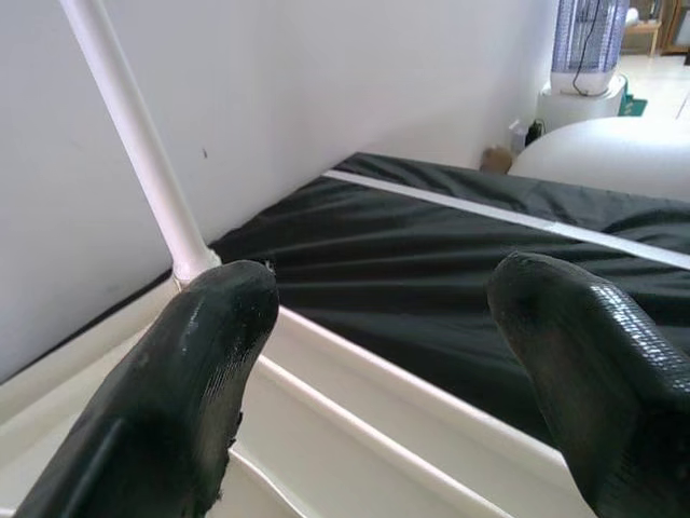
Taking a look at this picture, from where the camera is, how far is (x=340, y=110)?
0.820m

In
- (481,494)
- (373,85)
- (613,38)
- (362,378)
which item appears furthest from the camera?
(613,38)

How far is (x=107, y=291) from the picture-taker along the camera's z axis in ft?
1.776

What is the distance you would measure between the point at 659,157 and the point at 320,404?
0.870 m

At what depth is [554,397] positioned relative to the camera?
0.078m

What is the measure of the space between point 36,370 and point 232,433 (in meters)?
0.456

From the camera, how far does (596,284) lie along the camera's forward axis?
0.243 ft

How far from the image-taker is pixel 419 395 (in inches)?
13.35

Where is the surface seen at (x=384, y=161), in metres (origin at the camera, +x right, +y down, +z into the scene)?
(0.061, -0.180, 0.812)

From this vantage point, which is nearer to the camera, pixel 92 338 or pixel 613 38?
pixel 92 338

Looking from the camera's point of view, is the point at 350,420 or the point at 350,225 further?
the point at 350,225

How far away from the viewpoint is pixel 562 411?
0.076 meters

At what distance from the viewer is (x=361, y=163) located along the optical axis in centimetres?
82.5

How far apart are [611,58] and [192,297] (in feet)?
4.771

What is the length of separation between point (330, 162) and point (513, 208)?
0.361m

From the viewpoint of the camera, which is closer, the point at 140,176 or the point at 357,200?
the point at 140,176

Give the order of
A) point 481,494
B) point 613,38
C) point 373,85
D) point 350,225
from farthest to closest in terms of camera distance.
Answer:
point 613,38 → point 373,85 → point 350,225 → point 481,494

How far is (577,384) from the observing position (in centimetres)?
7.1

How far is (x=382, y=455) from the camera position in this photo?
1.023ft

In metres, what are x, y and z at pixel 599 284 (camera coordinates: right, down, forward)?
(0.042, 0.004, 0.074)

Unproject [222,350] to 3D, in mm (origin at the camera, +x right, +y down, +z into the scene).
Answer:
(-20, 14, 70)

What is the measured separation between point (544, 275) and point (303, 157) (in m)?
0.739

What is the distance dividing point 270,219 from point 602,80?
1083 millimetres
